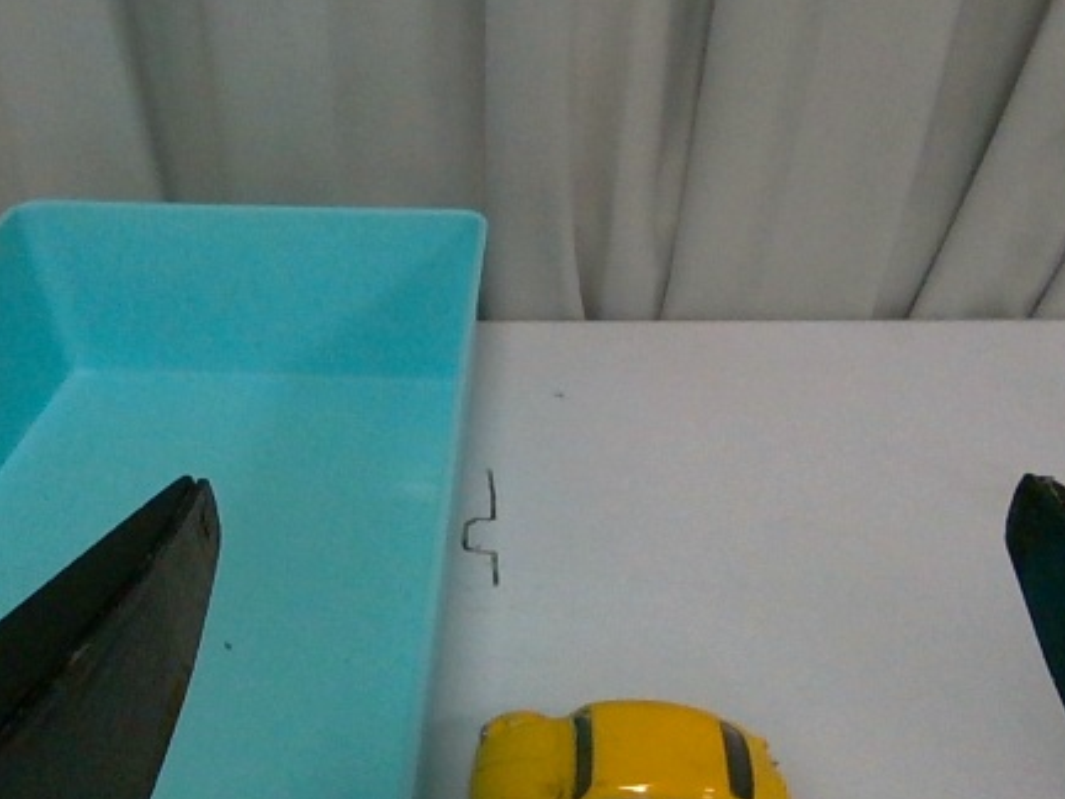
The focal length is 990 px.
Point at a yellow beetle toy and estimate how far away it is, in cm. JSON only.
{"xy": [632, 778], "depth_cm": 30.4}
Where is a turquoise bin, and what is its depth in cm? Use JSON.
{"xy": [92, 413], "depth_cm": 51.6}
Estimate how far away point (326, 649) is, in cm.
38.8
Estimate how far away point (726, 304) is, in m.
0.602
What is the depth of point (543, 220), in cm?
55.1
